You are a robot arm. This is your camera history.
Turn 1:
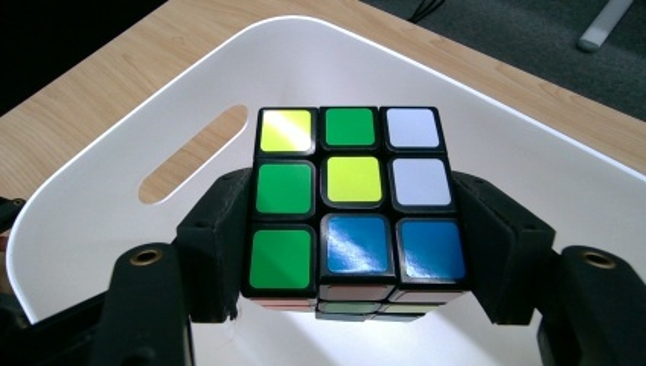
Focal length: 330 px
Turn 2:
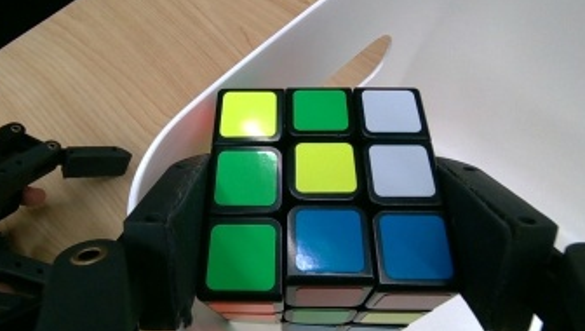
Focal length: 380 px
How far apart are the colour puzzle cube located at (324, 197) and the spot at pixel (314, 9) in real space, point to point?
6.4 cm.
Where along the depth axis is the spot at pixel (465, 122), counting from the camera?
21.6 cm.
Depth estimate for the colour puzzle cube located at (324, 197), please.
8.9 cm.
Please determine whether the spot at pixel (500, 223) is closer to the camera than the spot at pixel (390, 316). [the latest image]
Yep.
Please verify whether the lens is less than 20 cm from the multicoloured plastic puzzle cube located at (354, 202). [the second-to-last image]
Yep.
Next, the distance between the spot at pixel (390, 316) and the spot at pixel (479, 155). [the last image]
15.8 cm.
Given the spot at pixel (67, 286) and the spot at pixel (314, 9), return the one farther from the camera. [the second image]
The spot at pixel (314, 9).
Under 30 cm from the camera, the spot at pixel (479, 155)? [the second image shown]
Yep.
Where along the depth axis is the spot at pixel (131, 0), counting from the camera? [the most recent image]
34.6 cm.
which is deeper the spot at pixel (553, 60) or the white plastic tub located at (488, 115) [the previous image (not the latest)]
The spot at pixel (553, 60).
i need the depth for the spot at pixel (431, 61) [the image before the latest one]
35.3 cm.
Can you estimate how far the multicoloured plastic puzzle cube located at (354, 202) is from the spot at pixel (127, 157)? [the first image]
13.1 cm.
